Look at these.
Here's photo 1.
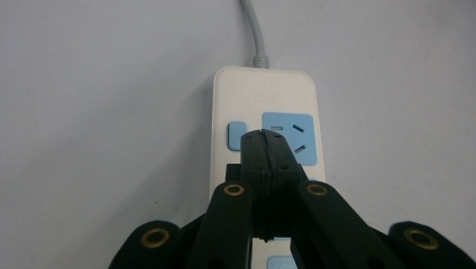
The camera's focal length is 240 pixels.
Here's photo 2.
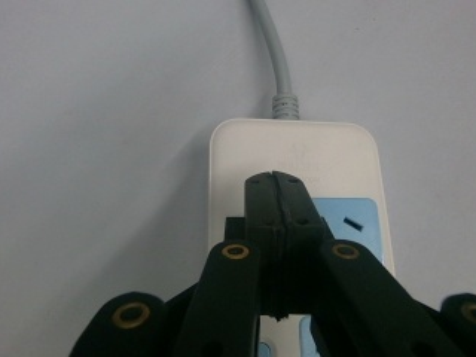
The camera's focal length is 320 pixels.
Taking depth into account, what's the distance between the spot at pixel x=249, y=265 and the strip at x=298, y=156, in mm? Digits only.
75

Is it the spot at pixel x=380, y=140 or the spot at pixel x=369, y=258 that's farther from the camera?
spot at pixel x=380, y=140

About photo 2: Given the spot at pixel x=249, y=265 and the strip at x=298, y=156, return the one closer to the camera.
spot at pixel x=249, y=265

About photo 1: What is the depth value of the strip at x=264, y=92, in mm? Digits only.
164

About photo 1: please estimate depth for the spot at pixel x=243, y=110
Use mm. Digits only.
158

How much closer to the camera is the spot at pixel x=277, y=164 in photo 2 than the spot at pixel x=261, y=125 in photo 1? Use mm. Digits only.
27

